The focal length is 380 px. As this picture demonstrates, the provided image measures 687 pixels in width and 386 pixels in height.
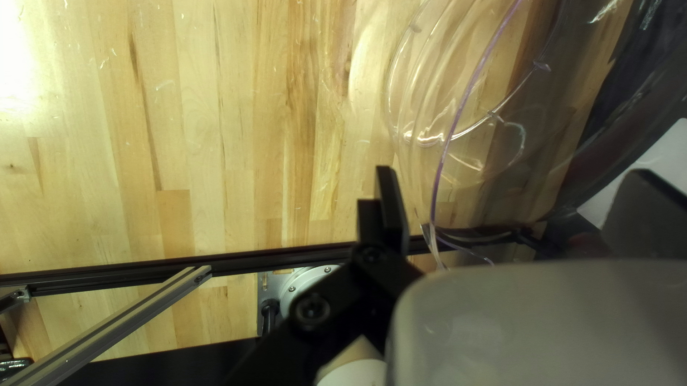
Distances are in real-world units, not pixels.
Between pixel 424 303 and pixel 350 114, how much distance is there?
0.387 m

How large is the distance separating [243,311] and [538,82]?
0.504 m

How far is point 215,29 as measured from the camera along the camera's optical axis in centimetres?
36.5

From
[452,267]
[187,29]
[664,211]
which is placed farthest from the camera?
[452,267]

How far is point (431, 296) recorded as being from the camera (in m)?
0.073

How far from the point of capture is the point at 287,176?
0.458m

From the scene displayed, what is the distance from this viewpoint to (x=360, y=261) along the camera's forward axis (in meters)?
0.100

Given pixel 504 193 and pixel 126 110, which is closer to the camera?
pixel 126 110

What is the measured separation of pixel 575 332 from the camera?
0.065m

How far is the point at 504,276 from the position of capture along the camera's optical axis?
76 mm

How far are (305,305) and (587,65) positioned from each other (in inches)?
22.21

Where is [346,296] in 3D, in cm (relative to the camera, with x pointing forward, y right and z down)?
(9.7, 0.2, 2.7)

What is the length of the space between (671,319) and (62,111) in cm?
44.8

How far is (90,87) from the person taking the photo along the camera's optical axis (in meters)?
0.358

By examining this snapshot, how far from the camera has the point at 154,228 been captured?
1.449ft

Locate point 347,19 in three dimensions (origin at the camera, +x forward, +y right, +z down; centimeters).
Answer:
(39.4, 0.8, -17.8)

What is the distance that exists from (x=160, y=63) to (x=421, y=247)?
40.5 cm

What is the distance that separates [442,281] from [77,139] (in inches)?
16.40

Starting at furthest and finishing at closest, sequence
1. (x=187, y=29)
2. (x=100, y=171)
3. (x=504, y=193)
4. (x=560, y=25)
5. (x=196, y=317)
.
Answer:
(x=504, y=193), (x=196, y=317), (x=560, y=25), (x=100, y=171), (x=187, y=29)

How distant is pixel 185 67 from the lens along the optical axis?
37.3 cm

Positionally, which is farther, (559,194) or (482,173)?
(559,194)

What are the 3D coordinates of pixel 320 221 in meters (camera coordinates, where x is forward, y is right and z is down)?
(0.501, -0.027, 0.040)

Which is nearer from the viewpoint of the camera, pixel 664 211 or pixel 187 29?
pixel 664 211
